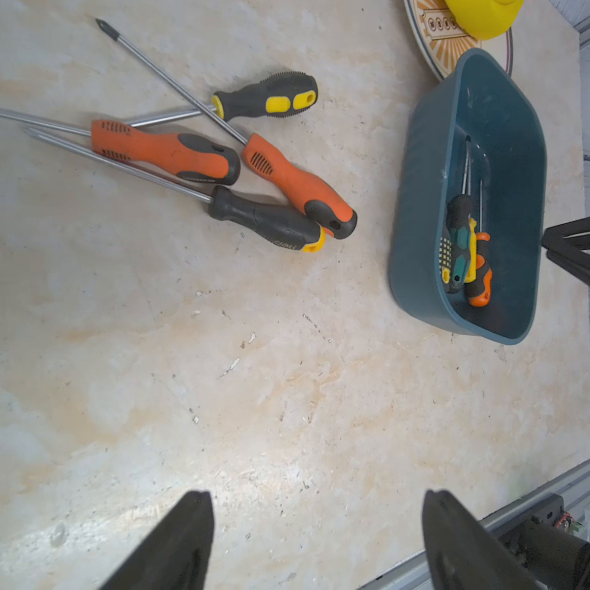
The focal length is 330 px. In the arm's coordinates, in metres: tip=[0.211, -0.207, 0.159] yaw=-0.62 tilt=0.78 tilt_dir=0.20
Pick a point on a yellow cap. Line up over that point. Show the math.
Yellow cap: pixel (314, 240)
Going straight down, the gripper lands at: (182, 406)
Error right in the picture ~ 0.087 m
Error up in the picture ~ 0.109 m
Picture right, in the arm's axes = (cos(yaw), sin(yaw)) = (cos(-0.62), sin(-0.62)) = (0.814, -0.581)
Picture up, in the arm's axes = (-sin(yaw), cos(yaw)) = (0.581, 0.814)
Move = error right * picture right + error up * picture up = 0.087 * (0.814, -0.581) + 0.109 * (0.581, 0.814) = (0.134, 0.038) m
Target = tip + move = (0.211, -0.207) + (0.134, 0.038) = (0.345, -0.169) m
Distance to move = sqrt(0.134**2 + 0.038**2) = 0.139 m
Lined up before the move (within 0.02 m)? 0.139 >= 0.02, so no
